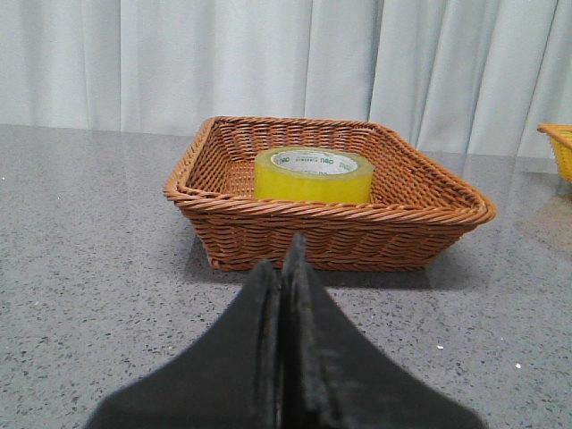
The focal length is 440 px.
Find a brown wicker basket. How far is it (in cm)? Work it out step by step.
Location: (331, 234)
Opposite edges: (164, 193), (481, 193)
Apparent span = 481 - 164 = 317 px
Real span ≈ 24.2 cm
Distance from the camera = focal length · real span / apparent span = 440 · 24.2 / 317 = 33.6 cm
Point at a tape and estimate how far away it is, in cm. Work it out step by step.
Location: (313, 174)
Opposite edges: (255, 171), (372, 178)
Apparent span = √((372 - 255)² + (178 - 171)²) = 117 px
Real span ≈ 10.4 cm
Distance from the camera = focal length · real span / apparent span = 440 · 10.4 / 117 = 39.1 cm
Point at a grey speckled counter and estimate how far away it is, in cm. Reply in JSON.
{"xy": [90, 296], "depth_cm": 29.5}
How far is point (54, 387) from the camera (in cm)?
21.9
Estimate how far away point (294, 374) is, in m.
0.082
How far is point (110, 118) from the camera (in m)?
0.765
